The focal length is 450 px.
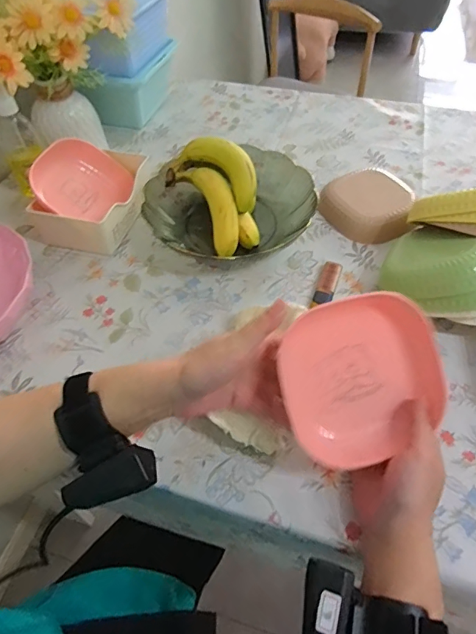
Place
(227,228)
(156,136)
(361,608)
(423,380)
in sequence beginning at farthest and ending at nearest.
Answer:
(156,136)
(227,228)
(423,380)
(361,608)

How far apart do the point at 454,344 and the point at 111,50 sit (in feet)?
2.101

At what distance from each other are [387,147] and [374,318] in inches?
18.96

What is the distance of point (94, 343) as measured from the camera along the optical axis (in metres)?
0.542

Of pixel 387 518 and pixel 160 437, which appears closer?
pixel 387 518

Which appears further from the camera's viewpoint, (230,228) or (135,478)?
(230,228)

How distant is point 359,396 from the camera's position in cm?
42.3

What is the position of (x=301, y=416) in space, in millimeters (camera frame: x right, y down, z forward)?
(55, 85, 398)

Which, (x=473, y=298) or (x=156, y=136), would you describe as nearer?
(x=473, y=298)

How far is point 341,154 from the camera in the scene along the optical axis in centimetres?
75.4

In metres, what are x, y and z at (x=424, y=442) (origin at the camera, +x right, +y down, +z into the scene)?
(0.157, 0.104, 0.384)

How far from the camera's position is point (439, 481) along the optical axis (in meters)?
0.379

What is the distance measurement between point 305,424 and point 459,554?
0.556 ft

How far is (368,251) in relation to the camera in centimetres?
61.2

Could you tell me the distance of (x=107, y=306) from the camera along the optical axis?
572 millimetres

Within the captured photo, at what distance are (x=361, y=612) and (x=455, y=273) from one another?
326 mm

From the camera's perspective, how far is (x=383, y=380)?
426 mm

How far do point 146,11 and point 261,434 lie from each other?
680mm

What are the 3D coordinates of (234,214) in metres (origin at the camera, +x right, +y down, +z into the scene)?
(-0.004, -0.139, 0.587)

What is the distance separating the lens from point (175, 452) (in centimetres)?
46.0

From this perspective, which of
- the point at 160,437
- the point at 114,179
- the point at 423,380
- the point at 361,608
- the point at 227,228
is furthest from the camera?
the point at 114,179

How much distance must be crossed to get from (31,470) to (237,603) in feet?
2.529

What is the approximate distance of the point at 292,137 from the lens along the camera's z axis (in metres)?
0.793
